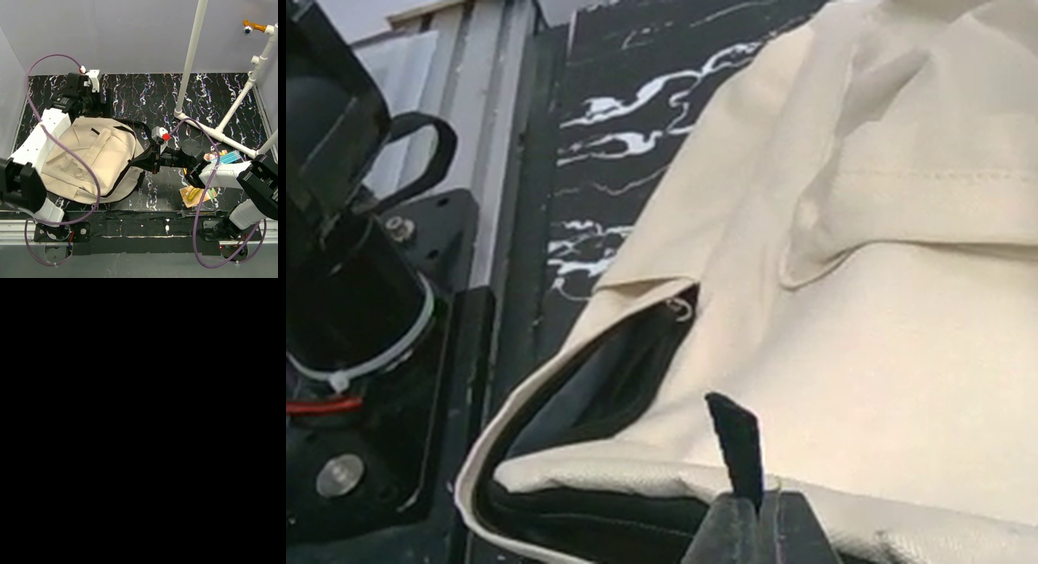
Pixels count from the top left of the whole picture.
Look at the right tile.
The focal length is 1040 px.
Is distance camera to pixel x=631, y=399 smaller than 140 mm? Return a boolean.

false

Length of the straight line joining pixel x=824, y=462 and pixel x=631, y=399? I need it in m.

Approximately 0.076 m.

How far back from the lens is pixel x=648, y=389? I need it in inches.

Estimated at 12.6 in.

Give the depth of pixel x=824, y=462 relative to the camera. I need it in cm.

Roughly 26.3 cm from the viewpoint.

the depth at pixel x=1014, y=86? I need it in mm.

Roughly 312 mm from the viewpoint.

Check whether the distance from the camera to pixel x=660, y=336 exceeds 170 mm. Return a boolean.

true

